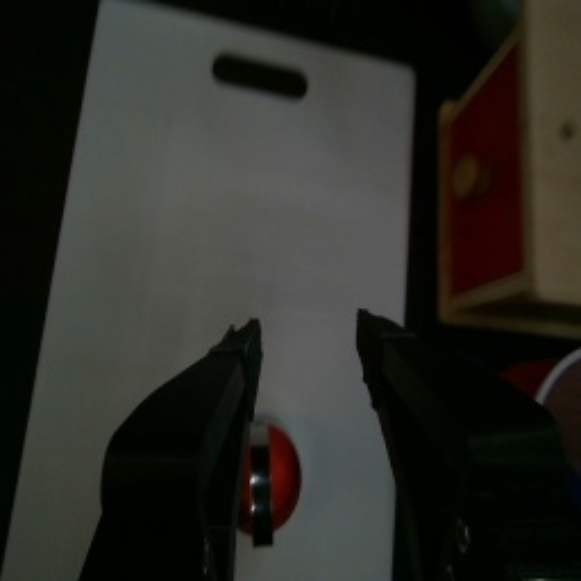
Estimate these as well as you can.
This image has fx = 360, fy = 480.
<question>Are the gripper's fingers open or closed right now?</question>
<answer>The gripper is open.</answer>
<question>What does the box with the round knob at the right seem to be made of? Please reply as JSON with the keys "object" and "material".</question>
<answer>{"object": "box with round knob", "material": "wood"}</answer>
<question>In this picture, how far from the camera is the spot at pixel x=26, y=82? Use mm. Just the number.</question>
<answer>262</answer>
<question>Which has more distance from the camera: the spot at x=257, y=477 or the white board at x=205, y=228?</question>
<answer>white board</answer>
<question>The white board at x=205, y=228 is how far from the spot at x=257, y=477? Use mm. Just the number.</question>
<answer>140</answer>
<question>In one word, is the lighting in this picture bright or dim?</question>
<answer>Dim</answer>
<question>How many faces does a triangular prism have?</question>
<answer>Five faces</answer>
